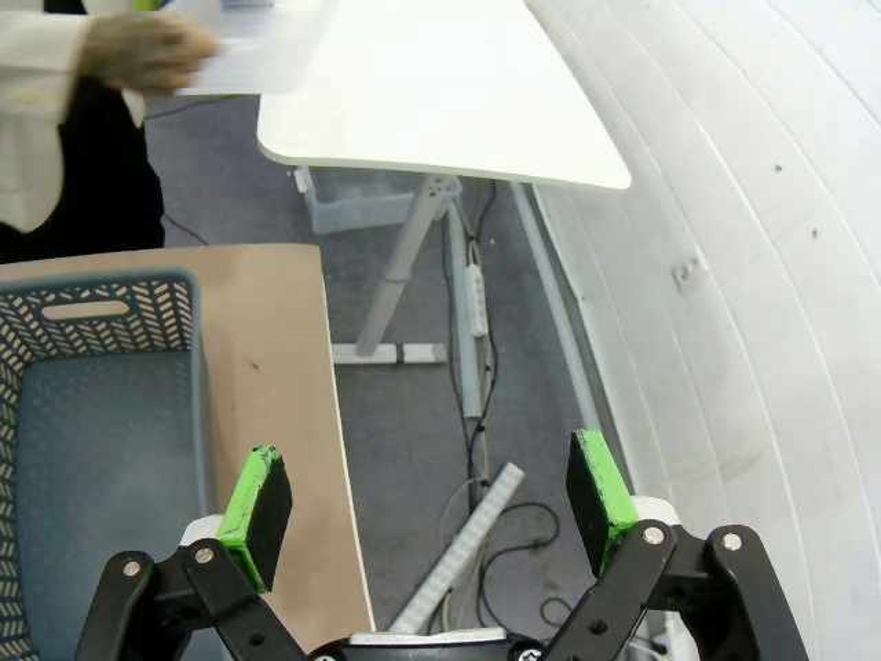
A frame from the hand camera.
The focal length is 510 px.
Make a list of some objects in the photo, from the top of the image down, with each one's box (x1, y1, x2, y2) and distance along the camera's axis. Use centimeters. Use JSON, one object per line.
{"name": "clear plastic bin", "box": [296, 167, 463, 235], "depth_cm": 161.4}
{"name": "white power strip", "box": [465, 264, 489, 339], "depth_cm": 160.4}
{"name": "gray plastic basket", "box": [0, 270, 215, 661], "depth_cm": 37.2}
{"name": "white power strip", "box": [388, 463, 524, 633], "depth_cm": 125.6}
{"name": "black cable", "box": [476, 501, 560, 631], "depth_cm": 127.2}

